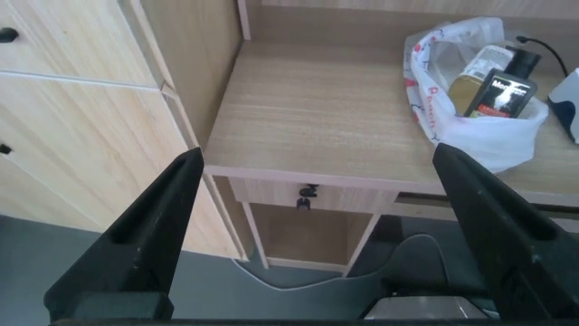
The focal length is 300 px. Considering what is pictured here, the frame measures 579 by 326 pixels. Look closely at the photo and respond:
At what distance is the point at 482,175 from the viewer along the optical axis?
0.106 meters

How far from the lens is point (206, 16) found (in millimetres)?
481

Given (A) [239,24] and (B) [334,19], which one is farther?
(B) [334,19]

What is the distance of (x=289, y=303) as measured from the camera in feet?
3.338

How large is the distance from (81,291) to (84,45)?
393 mm

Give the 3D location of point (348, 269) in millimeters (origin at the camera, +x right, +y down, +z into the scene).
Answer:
(190, 324, 974)

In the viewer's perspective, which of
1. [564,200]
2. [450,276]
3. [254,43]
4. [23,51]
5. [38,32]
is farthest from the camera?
[450,276]

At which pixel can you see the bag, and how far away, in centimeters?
[493,140], 40.7 centimeters

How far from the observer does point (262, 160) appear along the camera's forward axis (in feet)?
1.537

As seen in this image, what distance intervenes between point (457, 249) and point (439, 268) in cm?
11.1

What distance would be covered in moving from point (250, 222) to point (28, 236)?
3.534ft

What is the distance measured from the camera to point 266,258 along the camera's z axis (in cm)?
96.8

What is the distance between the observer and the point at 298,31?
666 millimetres

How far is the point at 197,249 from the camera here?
3.356ft

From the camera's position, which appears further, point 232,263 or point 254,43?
point 232,263

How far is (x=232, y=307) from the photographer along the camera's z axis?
39.96 inches

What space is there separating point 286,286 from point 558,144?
848 millimetres

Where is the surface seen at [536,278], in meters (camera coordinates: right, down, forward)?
(0.061, 0.027, 0.075)
